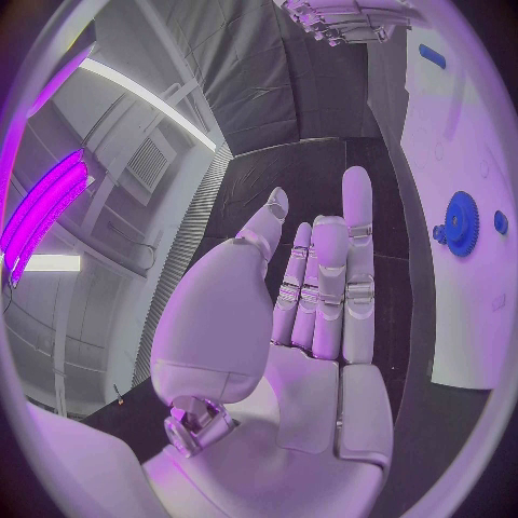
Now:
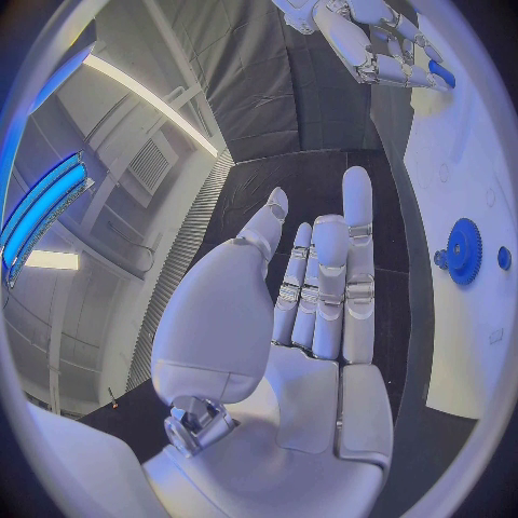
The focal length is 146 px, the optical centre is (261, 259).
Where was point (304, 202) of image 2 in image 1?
[304, 191]
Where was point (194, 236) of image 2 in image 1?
[195, 231]
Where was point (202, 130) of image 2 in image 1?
[199, 125]
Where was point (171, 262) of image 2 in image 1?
[172, 258]
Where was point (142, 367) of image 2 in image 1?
[147, 363]
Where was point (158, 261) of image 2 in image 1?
[159, 258]
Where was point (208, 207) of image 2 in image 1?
[208, 202]
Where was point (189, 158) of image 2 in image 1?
[187, 153]
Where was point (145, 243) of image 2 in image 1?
[146, 241]
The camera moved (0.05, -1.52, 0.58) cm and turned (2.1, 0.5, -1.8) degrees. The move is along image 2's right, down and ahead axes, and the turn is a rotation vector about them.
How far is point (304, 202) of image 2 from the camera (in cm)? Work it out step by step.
In image 1: (304, 191)
Lens distortion: too large to triangulate
Estimated depth ≈ 91.9 cm
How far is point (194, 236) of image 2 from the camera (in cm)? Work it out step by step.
In image 1: (195, 231)
Lens distortion: small
With the camera's turn undone = (195, 231) rotated by (-2.1, -0.5, 1.8) degrees = (195, 234)
Disparity in y = 234 - 236 = -2 px, too small to triangulate
Estimated depth ≈ 141.0 cm
